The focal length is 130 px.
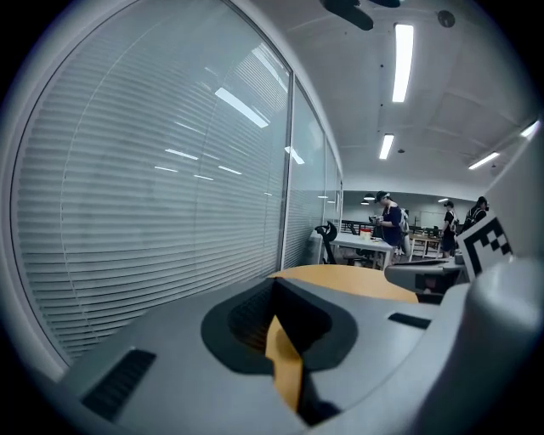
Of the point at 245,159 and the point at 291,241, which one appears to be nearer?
the point at 245,159

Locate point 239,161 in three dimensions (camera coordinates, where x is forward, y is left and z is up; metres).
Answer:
(0.482, 0.138, 0.228)

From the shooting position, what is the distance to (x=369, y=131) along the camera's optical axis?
101.66 inches

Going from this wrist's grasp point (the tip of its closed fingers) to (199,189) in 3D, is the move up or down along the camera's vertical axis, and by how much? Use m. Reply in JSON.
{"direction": "up", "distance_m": 0.143}

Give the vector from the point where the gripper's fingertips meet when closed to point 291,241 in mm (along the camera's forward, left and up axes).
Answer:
(850, -125, -130)

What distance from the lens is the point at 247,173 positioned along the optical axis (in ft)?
1.736

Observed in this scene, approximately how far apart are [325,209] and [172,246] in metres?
1.883

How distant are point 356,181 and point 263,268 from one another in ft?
17.063

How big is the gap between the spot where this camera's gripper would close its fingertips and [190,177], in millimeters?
383

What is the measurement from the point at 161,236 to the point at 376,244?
2133 millimetres

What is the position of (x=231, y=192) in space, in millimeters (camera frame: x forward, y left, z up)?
(473, 161, 97)

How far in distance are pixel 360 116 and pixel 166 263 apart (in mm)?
3893

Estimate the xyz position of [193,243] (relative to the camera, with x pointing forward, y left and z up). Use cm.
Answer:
(36.4, 25.4, -8.2)

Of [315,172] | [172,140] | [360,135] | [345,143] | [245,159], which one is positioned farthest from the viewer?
[345,143]

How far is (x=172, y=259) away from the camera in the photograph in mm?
309

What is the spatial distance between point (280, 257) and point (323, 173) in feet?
4.397

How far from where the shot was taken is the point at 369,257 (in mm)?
2554

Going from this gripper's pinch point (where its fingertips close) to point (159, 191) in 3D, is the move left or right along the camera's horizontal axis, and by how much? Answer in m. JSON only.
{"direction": "left", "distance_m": 0.307}

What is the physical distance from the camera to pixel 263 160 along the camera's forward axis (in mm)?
600

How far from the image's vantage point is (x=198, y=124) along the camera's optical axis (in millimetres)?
319

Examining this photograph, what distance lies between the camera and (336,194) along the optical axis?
2.823 metres

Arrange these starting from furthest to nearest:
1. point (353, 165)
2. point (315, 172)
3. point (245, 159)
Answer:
point (353, 165)
point (315, 172)
point (245, 159)

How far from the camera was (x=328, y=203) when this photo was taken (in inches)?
80.49

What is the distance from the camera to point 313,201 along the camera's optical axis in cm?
131.7

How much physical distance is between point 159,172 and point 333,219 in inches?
115.58

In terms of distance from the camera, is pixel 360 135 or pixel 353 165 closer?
pixel 360 135

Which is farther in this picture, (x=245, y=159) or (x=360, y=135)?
(x=360, y=135)
